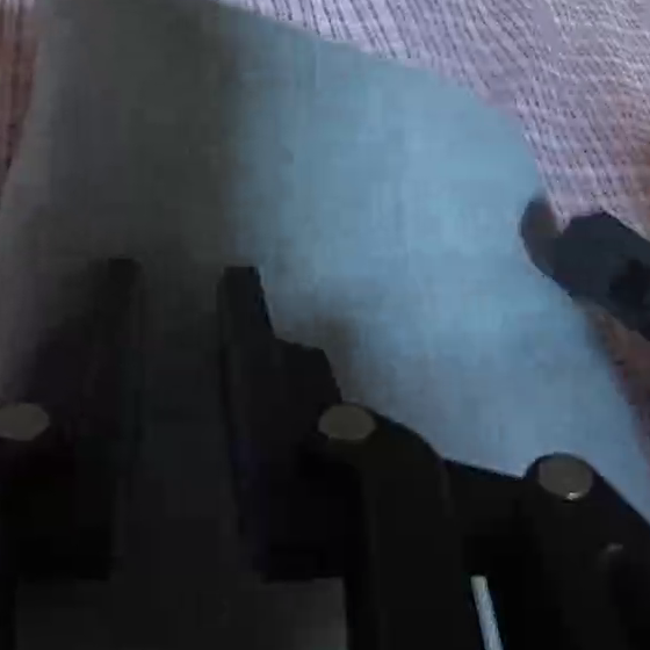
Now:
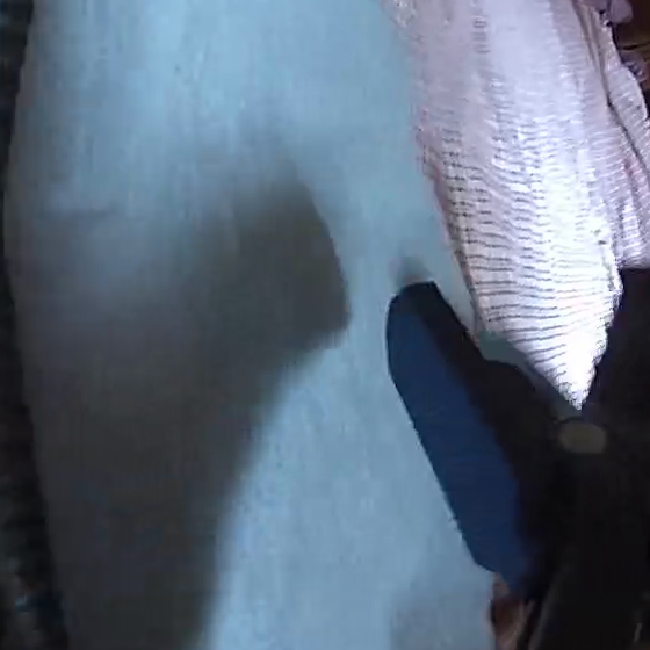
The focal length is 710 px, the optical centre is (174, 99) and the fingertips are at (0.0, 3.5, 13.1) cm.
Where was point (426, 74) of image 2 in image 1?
[626, 80]
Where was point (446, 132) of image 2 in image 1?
out of view
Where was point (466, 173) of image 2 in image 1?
out of view
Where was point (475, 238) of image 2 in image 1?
out of view
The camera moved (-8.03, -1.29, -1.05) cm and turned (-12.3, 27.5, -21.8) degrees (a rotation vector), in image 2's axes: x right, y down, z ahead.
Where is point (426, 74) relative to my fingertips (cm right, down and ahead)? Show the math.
Same point in image 1: (626, 80)
Lens distortion: too large to triangulate
Estimated depth ~ 35.5 cm
Right of the camera ~ 13.2 cm
Down from the camera ~ -1.3 cm
Offset = (right, down, depth) - fingertips = (13.2, -1.3, 35.5) - (0.0, 3.5, 13.1) = (13.2, -4.8, 22.4) cm
Between the fingers? no
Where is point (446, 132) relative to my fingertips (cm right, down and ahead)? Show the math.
Same point in image 1: out of view, so can't triangulate
Estimated depth ~ 34.6 cm
Right of the camera ~ 14.0 cm
Down from the camera ~ 1.7 cm
Offset = (right, down, depth) - fingertips = (14.0, 1.7, 34.6) - (0.0, 3.5, 13.1) = (14.0, -1.8, 21.5) cm
Between the fingers? no
